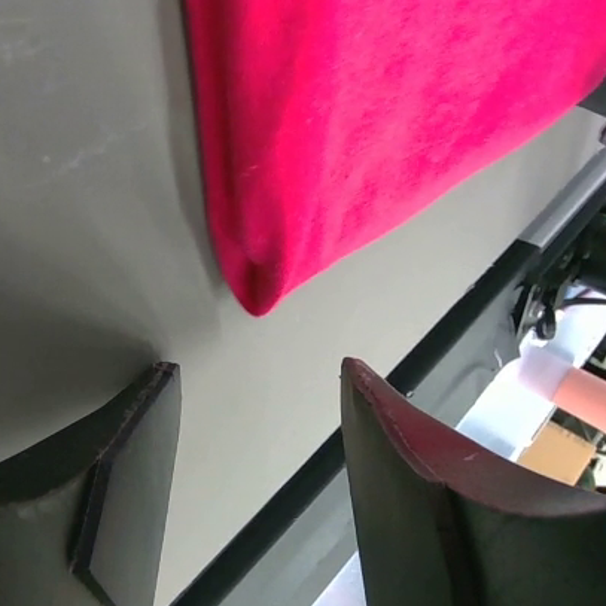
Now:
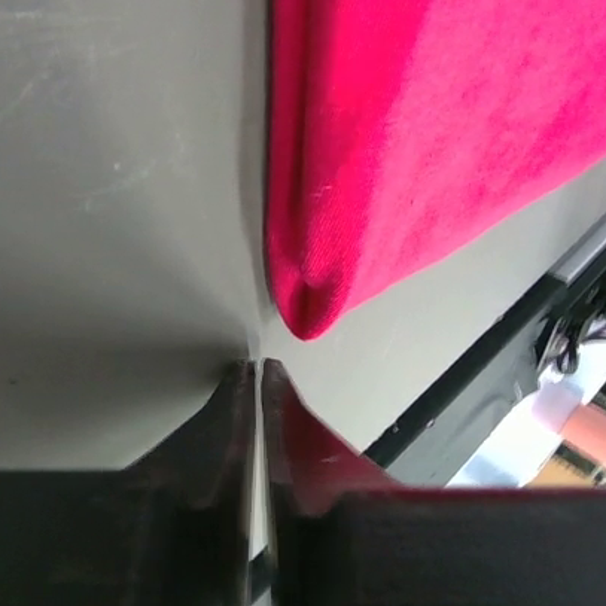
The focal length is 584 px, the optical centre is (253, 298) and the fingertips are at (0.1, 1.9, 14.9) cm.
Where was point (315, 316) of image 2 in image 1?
[264, 292]
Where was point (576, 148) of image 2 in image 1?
[522, 114]
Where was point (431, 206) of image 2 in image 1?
[368, 179]
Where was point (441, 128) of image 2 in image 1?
[367, 104]
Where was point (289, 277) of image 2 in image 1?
[234, 256]
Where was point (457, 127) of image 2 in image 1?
[385, 101]
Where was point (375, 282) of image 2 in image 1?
[321, 256]
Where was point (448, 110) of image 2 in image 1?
[372, 86]
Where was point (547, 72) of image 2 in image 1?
[480, 43]
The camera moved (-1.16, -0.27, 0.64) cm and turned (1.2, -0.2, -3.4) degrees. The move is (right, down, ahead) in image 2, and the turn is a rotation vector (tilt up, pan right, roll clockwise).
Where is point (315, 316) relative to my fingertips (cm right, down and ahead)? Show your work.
Same point in image 1: (264, 292)
Lens distortion: small
Without the rotation = (264, 292) rotated by (-1.2, 0.2, 3.4) degrees = (266, 305)
Parallax in x = 266 − 315 = -49 px
Pixels from centre = 266 − 253 = 13 px
Depth = (focal length × move right − pixels from centre × move ahead) ÷ parallax = (584 × (-1.16) − 13 × 0.64) ÷ (-49) = (-677.44 − 8.32) ÷ (-49) = -685.76 ÷ (-49) = 14.0 cm
Right of the camera = (x − centre x) × depth ÷ focal length = (315 − 253) × 14.0 ÷ 584 = 1.5 cm
Down from the camera = (y − centre y) × depth ÷ focal length = (316 − 298) × 14.0 ÷ 584 = 0.4 cm
From the fingertips = (right, down, depth) − fingertips = (1.5, 0.4, 14.0) − (0.1, 1.9, 14.9) = (1.4, -1.5, -0.9) cm
Is that point where the fingertips would close? maybe
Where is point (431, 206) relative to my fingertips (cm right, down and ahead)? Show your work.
Same point in image 1: (368, 179)
Lens distortion: small
Without the rotation = (368, 179) rotated by (-1.2, 0.2, 3.4) degrees = (376, 199)
Parallax in x = 376 − 431 = -55 px
Pixels from centre = 376 − 253 = 123 px
Depth = (focal length × move right − pixels from centre × move ahead) ÷ parallax = (584 × (-1.16) − 123 × 0.64) ÷ (-55) = (-677.44 − 78.72) ÷ (-55) = -756.16 ÷ (-55) = 13.7 cm
Right of the camera = (x − centre x) × depth ÷ focal length = (431 − 253) × 13.7 ÷ 584 = 4.2 cm
Down from the camera = (y − centre y) × depth ÷ focal length = (206 − 298) × 13.7 ÷ 584 = -2.2 cm
From the fingertips = (right, down, depth) − fingertips = (4.2, -2.2, 13.7) − (0.1, 1.9, 14.9) = (4.1, -4.1, -1.2) cm
Is that point where the fingertips would close? no
